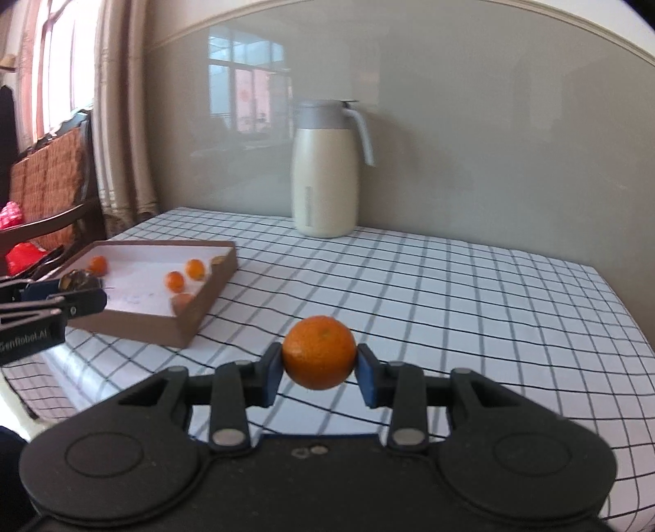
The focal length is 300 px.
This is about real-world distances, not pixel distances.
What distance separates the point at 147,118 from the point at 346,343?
996 millimetres

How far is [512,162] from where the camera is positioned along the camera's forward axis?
494 mm

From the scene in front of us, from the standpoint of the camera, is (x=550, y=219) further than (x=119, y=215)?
No

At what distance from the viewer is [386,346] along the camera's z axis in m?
0.330

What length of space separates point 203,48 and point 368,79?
1.537 ft

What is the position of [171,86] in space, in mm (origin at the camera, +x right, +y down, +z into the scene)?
(-438, -559, 684)

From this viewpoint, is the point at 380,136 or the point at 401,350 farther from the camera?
the point at 380,136

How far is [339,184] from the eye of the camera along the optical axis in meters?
0.555

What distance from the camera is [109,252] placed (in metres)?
0.504

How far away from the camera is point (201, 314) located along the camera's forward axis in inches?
14.23

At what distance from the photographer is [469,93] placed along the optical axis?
1.528 feet

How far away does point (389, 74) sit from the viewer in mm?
507

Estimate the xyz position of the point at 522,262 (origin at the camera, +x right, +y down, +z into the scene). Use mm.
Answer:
(399, -30, 510)

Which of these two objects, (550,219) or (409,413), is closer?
(409,413)

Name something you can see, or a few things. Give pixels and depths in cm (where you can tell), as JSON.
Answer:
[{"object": "orange cushion", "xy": [49, 180]}, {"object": "box", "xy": [204, 303], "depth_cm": 37.0}, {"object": "curtain", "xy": [118, 122], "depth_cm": 66.6}]

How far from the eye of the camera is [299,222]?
610mm

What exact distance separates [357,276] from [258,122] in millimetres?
465

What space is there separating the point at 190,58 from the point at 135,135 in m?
0.277
